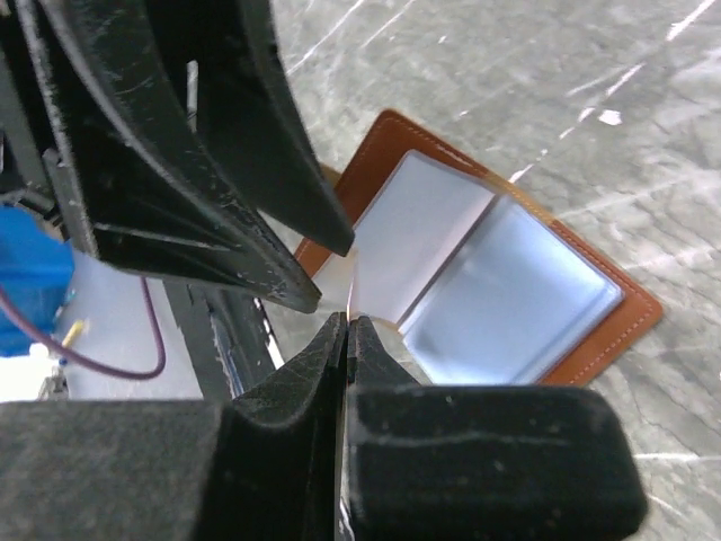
I want the one farther from the camera, the point at 36,132 or the point at 567,248.
the point at 567,248
what is distance of the point at 6,230 to the camera
Report lengths in centimeters. Roughly is fine.
62 centimetres
How far is the point at 466,275 away from the point at 185,25 in centimeters? Roughly is fine.
16 centimetres
In this image, which is closer: the point at 185,25 or the point at 522,198?
the point at 185,25
what is distance of the point at 544,174 to the camera
Report lengths in centimeters. Roughly is fine.
21 centimetres
